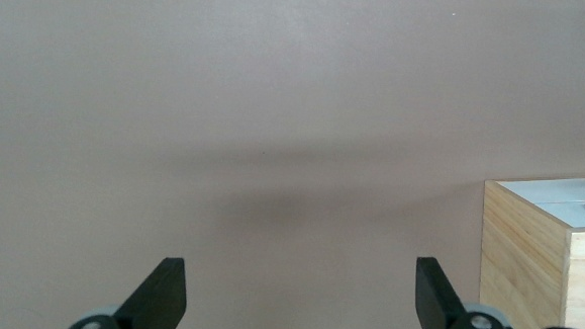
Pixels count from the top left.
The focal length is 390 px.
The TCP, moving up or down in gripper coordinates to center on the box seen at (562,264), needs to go 13.3 centimetres down.
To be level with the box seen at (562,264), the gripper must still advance 27.6 centimetres.
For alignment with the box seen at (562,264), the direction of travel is right.
